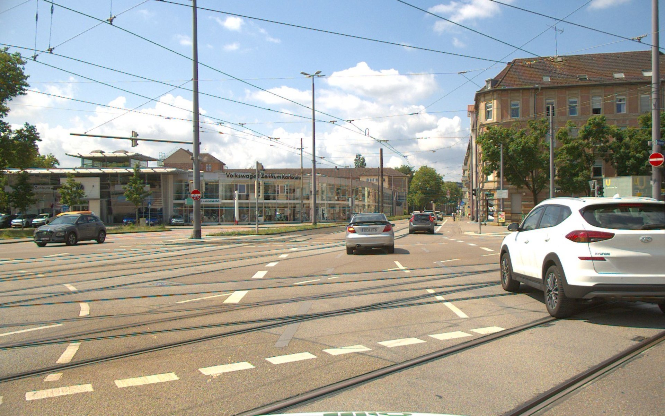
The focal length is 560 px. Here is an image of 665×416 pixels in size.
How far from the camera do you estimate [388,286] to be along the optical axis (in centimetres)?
1099

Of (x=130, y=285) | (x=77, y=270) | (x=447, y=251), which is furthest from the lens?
(x=447, y=251)

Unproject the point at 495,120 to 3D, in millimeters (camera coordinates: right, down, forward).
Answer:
(19097, -9722, 67779)

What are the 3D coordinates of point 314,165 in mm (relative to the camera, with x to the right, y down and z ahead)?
(-2300, -3614, 54108)

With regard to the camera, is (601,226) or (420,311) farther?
(420,311)

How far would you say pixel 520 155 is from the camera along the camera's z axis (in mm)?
58203

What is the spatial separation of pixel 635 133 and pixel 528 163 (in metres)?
11.2

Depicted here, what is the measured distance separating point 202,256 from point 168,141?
50.7 feet

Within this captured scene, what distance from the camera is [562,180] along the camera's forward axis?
198 feet

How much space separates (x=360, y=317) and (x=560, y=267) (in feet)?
9.57

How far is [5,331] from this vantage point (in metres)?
7.08

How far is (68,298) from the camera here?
9.69m

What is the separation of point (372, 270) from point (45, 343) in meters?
8.68

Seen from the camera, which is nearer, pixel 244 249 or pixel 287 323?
pixel 287 323

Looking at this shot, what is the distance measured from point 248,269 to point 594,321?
9121 millimetres

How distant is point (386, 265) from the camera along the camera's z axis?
15335 mm

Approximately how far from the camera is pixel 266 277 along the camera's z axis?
1276 centimetres

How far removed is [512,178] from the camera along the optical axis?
60730mm

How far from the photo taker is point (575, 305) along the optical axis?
730 centimetres

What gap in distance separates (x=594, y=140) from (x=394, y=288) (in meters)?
60.5

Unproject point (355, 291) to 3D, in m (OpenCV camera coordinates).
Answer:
(0.31, 1.52, 10.23)

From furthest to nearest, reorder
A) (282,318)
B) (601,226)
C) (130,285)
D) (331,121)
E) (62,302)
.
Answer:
(331,121) > (130,285) > (62,302) > (282,318) > (601,226)

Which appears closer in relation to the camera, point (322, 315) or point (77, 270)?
point (322, 315)
